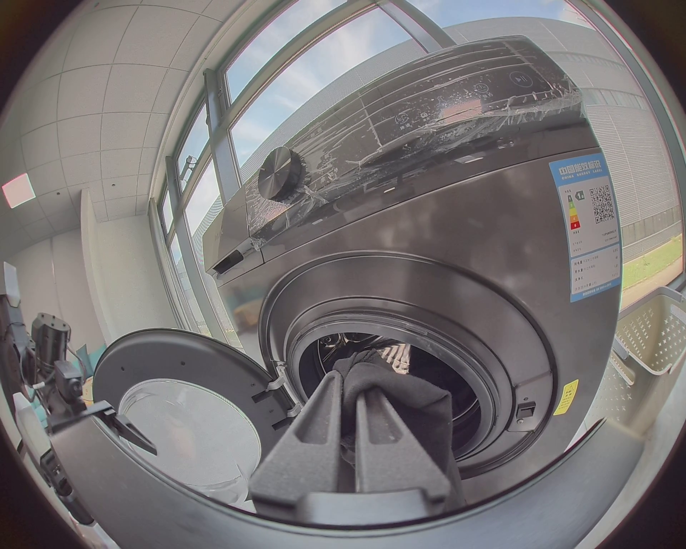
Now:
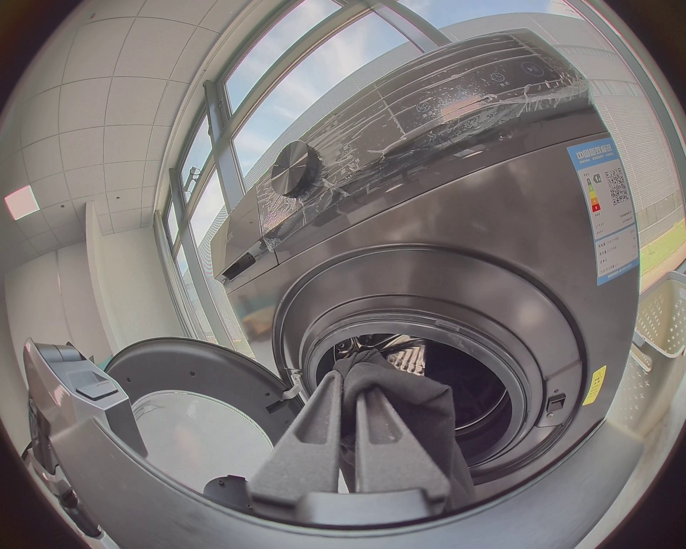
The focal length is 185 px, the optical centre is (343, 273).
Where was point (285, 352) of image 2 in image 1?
[271, 345]
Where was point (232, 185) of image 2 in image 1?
[227, 176]
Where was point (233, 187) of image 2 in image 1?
[228, 178]
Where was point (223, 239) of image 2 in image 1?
[215, 233]
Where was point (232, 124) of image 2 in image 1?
[230, 114]
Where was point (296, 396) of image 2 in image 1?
[281, 387]
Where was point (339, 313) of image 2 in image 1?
[319, 311]
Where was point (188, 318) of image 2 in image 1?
[181, 307]
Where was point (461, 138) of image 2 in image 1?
[435, 152]
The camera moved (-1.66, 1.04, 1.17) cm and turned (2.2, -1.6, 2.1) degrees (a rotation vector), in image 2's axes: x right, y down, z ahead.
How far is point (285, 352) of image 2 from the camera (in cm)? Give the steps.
Same point in image 1: (271, 345)
Lens distortion: small
Without the rotation = (271, 345) rotated by (-2.2, 1.6, -2.1) degrees = (279, 355)
Shift in x = 279 - 285 = -6 px, too small to triangulate
Depth: about 29.8 cm
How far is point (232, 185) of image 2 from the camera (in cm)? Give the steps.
Same point in image 1: (227, 176)
Lens distortion: too large to triangulate
Depth: about 119.5 cm
